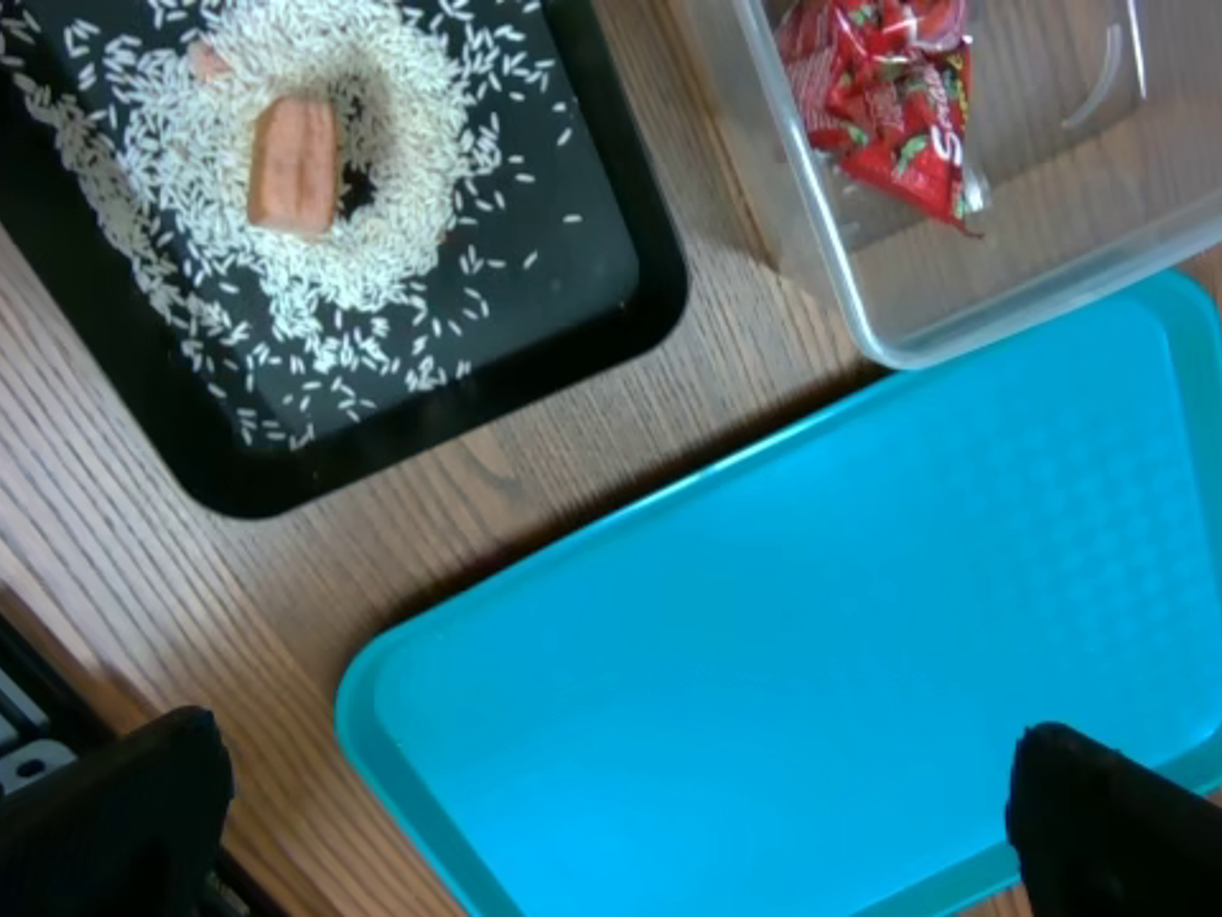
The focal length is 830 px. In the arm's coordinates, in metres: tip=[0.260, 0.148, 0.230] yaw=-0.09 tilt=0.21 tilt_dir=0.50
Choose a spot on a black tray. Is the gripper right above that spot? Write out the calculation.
Black tray: at (576, 322)
Spot straight below the gripper: (514, 343)
Error right in the image ≈ 0.024 m
Error up in the image ≈ 0.008 m
Image right, in the arm's axes = (cos(yaw), sin(yaw)) = (cos(-0.09), sin(-0.09)) = (0.996, -0.090)
Image up, in the arm's axes = (-sin(yaw), cos(yaw)) = (0.090, 0.996)
Move = error right × image right + error up × image up = 0.024 × (0.996, -0.090) + 0.008 × (0.090, 0.996) = (0.025, 0.006) m
Goal = tip + move = (0.260, 0.148) + (0.025, 0.006) = (0.285, 0.154) m
Distance to move = √(0.025² + 0.006²) = 0.026 m
Lined up (within 0.02 m)? 0.026 ≥ 0.02, so no
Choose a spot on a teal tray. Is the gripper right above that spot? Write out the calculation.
Teal tray: at (696, 724)
Spot straight below the gripper: (514, 343)
Error right in the image ≈ 0.080 m
Error up in the image ≈ -0.184 m
Image right, in the arm's axes = (cos(yaw), sin(yaw)) = (cos(-0.09), sin(-0.09)) = (0.996, -0.090)
Image up, in the arm's axes = (-sin(yaw), cos(yaw)) = (0.090, 0.996)
Move = error right × image right + error up × image up = 0.080 × (0.996, -0.090) + (-0.184) × (0.090, 0.996) = (0.063, -0.190) m
Goal = tip + move = (0.260, 0.148) + (0.063, -0.190) = (0.323, -0.042) m
Distance to move = √(0.063² + (-0.190)²) = 0.200 m
Lined up (within 0.02 m)? 0.200 ≥ 0.02, so no
